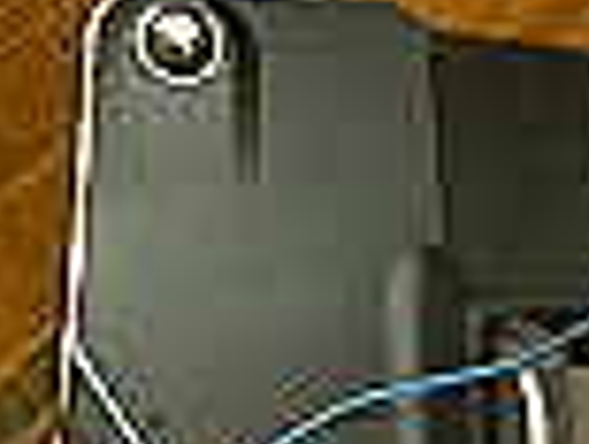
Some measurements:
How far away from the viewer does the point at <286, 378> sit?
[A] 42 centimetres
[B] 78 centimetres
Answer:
A
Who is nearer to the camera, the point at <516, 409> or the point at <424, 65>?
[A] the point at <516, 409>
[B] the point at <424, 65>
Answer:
A
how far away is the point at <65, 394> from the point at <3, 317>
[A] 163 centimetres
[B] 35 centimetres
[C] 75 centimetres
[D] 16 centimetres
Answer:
B
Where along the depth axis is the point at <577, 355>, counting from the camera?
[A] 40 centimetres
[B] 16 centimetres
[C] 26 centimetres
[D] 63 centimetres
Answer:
A
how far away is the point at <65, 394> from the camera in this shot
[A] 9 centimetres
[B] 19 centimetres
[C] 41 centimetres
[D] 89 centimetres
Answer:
C
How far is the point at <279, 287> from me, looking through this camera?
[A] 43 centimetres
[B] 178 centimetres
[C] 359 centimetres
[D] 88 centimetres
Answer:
A
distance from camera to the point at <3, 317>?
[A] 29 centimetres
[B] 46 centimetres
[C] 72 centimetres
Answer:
C
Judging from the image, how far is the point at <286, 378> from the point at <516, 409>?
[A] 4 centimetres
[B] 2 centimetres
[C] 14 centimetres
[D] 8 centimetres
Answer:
C
